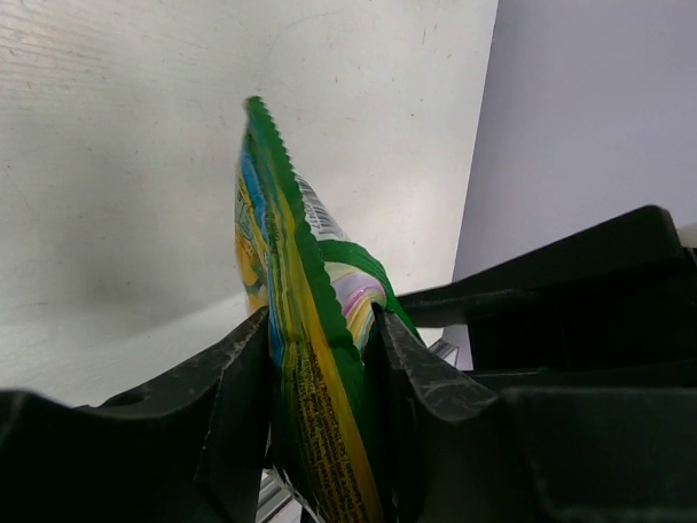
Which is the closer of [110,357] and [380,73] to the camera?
[110,357]

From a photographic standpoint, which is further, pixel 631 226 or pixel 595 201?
pixel 595 201

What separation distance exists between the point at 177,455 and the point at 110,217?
17.8 cm

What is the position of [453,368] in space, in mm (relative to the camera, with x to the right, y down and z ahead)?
(22, 22, 93)

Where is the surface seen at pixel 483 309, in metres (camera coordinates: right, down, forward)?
(0.056, 0.020, 0.187)

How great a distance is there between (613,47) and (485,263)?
31.2 centimetres

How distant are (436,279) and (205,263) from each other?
1.273 feet

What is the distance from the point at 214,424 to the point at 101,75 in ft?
0.58

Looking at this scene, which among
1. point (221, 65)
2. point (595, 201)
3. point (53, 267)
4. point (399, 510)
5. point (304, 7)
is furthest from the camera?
point (595, 201)

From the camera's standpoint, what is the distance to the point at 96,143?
194 mm

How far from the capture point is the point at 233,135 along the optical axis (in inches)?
10.10

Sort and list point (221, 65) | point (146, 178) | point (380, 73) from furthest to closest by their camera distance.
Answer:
1. point (380, 73)
2. point (221, 65)
3. point (146, 178)

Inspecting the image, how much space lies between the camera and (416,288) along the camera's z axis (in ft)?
1.79

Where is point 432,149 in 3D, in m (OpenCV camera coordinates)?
(0.091, -0.121, 0.490)

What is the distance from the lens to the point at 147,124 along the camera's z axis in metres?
0.21

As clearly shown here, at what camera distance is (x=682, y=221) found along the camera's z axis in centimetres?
53.5

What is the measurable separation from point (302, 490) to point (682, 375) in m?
0.12

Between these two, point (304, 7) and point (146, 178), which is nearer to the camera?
point (146, 178)

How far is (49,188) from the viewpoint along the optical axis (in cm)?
18.3

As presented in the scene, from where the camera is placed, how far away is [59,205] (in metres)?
0.19

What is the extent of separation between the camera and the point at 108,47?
189 millimetres

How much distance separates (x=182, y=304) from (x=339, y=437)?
180 mm

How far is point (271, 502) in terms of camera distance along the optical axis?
38.1 centimetres
